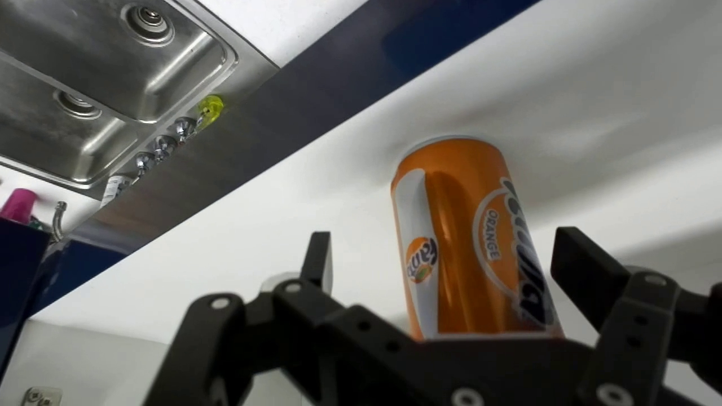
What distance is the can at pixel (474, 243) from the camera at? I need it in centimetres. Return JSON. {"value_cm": 15.5}
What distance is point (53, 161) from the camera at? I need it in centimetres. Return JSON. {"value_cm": 120.9}
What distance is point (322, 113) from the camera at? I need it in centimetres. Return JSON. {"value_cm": 18.6}
